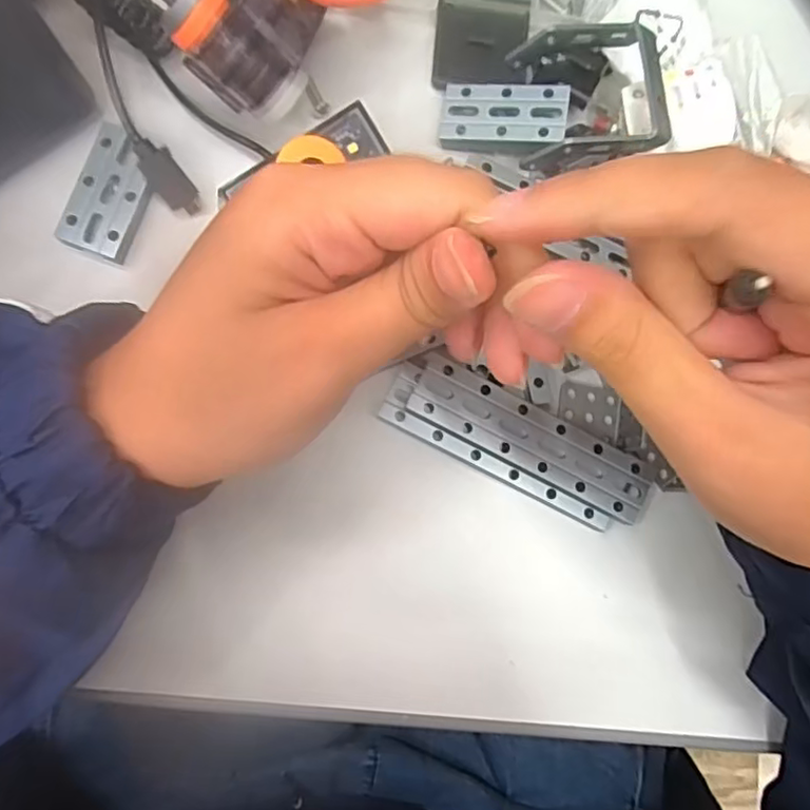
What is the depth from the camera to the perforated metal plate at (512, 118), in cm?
24.8
